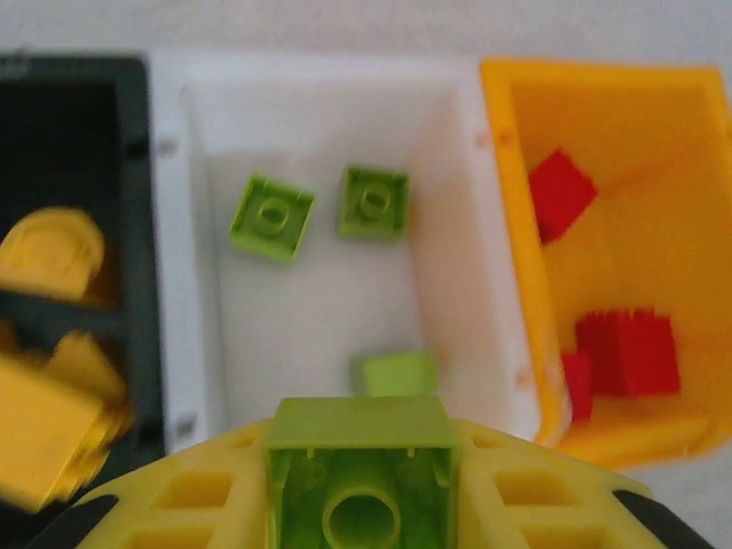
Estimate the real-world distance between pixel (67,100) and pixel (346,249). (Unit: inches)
5.1 in
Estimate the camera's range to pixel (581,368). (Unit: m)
0.210 m
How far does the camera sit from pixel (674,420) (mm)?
210 mm
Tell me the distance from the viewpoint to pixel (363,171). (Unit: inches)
8.5 in
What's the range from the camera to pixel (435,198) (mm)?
201 mm
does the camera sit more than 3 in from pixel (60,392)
Yes
